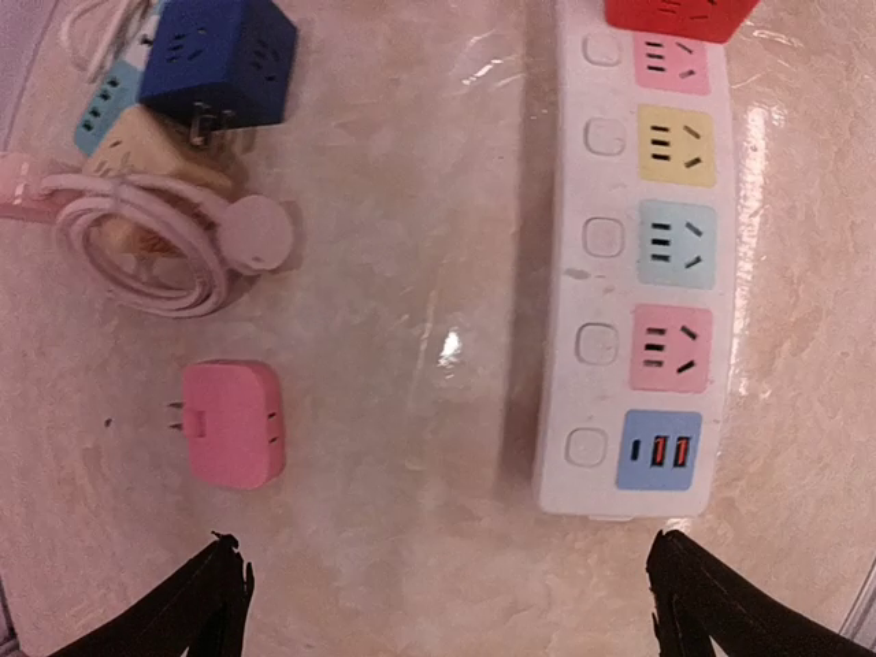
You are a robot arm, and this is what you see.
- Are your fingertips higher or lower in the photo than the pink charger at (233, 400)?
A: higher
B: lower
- B
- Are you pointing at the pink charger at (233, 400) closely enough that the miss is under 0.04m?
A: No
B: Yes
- A
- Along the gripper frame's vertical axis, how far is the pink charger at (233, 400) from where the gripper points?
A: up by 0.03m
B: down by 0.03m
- B
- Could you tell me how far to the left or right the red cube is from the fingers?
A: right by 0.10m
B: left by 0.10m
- A
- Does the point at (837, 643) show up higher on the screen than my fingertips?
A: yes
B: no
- B
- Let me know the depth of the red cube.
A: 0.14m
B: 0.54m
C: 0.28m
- A
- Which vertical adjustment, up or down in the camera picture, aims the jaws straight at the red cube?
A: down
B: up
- B
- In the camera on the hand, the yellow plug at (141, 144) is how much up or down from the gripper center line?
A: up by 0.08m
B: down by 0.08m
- A
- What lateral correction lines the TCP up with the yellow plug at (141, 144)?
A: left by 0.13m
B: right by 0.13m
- A
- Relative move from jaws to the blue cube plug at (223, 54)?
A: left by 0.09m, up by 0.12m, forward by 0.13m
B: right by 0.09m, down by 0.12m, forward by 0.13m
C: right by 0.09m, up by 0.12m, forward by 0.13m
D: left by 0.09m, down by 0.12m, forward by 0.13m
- A
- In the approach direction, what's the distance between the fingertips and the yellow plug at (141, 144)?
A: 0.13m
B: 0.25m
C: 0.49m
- A
